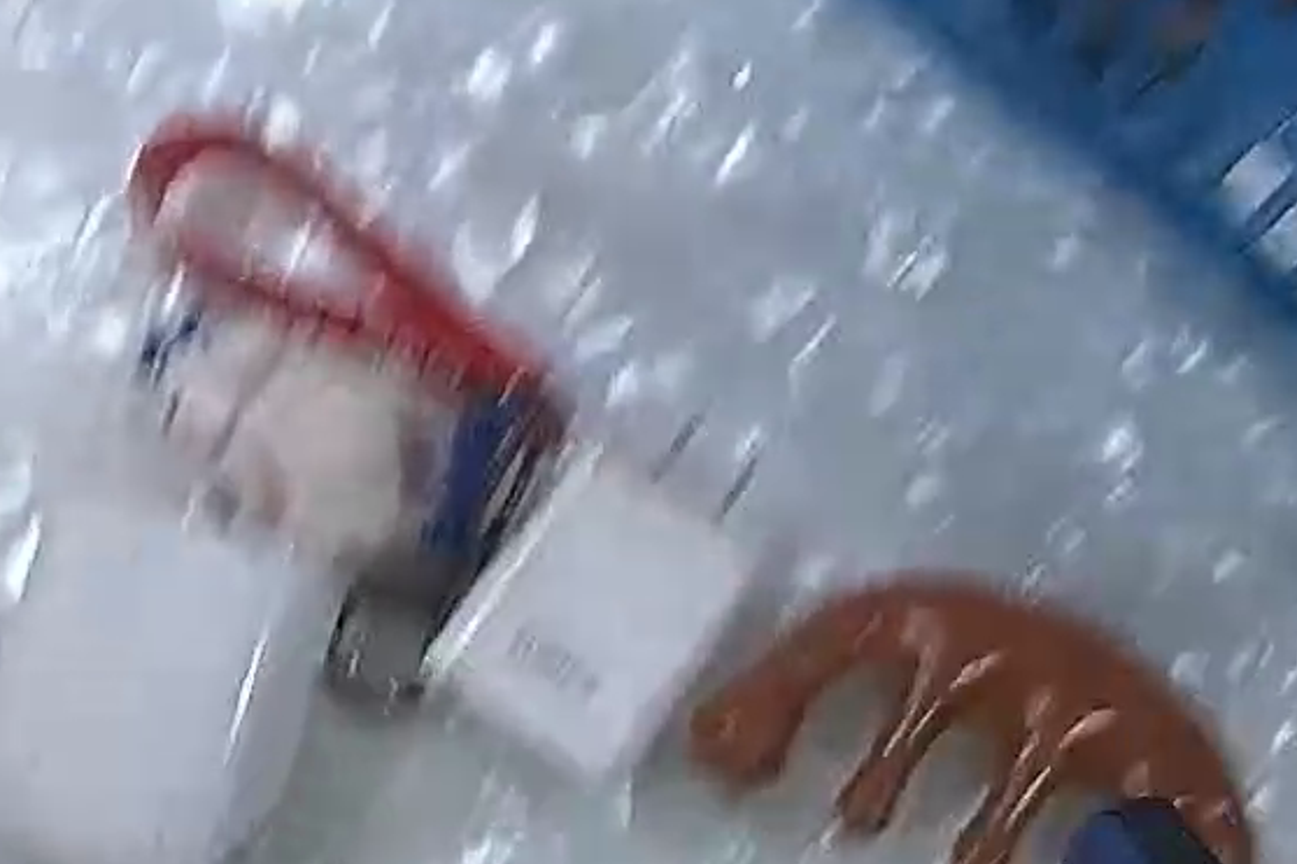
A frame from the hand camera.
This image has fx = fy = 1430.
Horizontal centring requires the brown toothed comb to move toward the left.
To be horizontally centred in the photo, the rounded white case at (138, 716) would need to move right.
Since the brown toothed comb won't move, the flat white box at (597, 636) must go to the right in the image to meet it.
